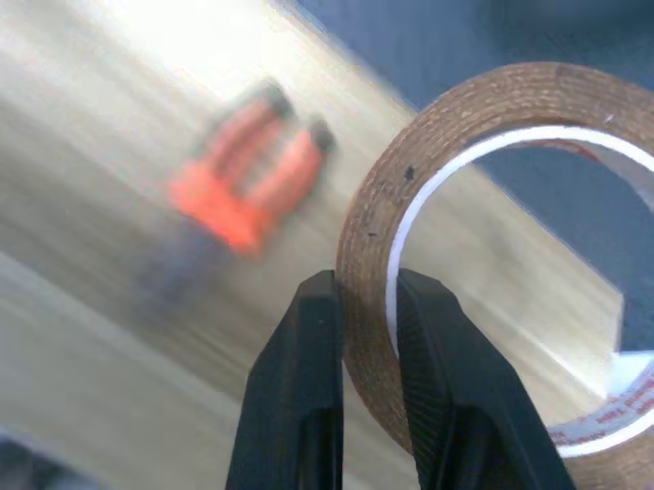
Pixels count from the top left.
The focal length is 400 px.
Prompt: From where this photo was taken, how far away is the spot at (118,64)?
Response: 6.3 inches.

Prompt: How far apart, point to point, are the spot at (118,64) and the spot at (305,104)?
Response: 3.1 inches.

Prompt: Calculate the distance from the spot at (114,178) to the spot at (189,364).
Response: 3.0 inches.

